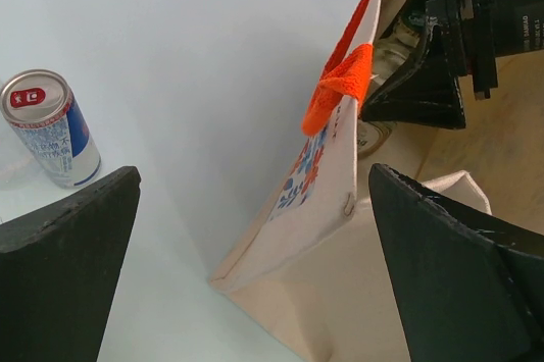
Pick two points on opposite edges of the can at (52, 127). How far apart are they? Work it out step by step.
True size ≈ 5.1 cm
Opposite edges: (26, 146), (79, 110)
Size in the image = √((79 − 26)² + (146 − 110)²) = 64 px
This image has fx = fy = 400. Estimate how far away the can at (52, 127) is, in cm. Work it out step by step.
Distance = focal length × true size ÷ size in the image = 400 × 5.1 ÷ 64 = 31.9 cm
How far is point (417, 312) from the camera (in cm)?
10.6
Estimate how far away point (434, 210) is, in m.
0.10
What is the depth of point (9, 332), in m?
0.07
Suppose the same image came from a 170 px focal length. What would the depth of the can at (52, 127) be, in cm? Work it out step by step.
Distance = focal length × true size ÷ size in the image = 170 × 5.1 ÷ 64 = 13.5 cm
